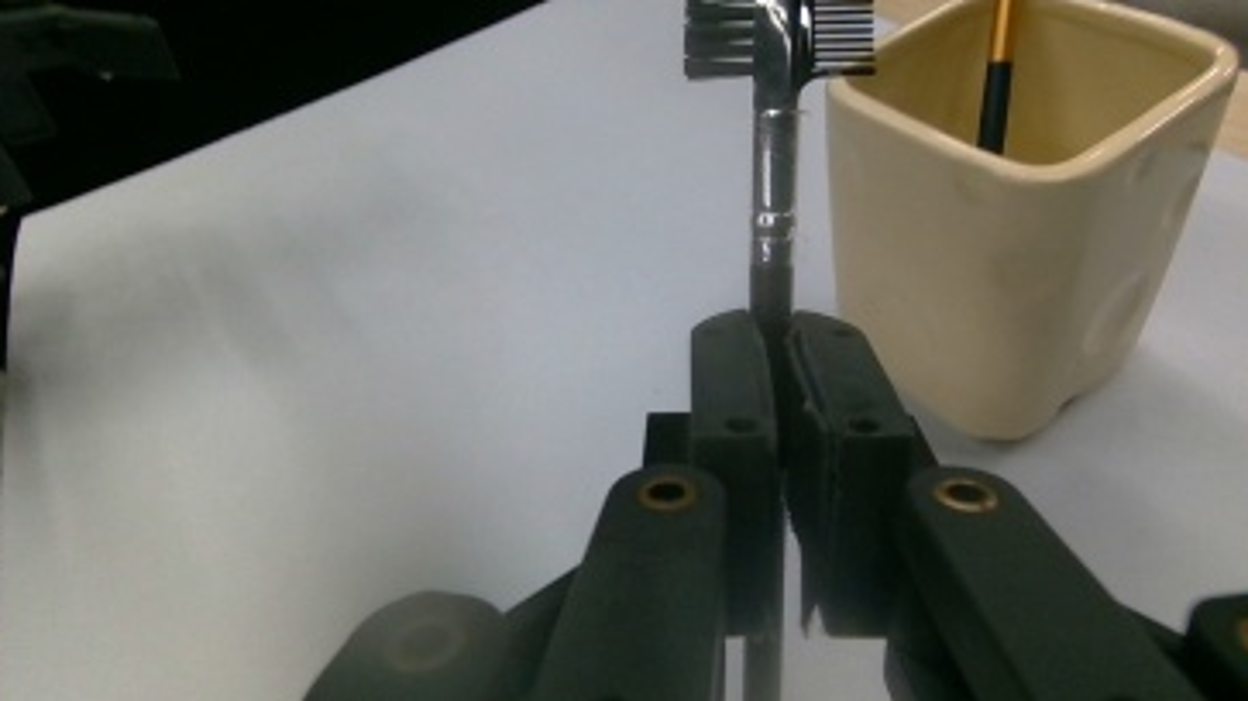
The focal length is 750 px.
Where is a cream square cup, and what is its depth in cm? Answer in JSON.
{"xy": [1005, 249], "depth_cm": 18.0}
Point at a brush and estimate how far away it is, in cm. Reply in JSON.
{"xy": [995, 56], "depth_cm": 22.3}
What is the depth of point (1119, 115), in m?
0.218
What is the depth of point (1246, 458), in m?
0.226
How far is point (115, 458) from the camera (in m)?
0.307
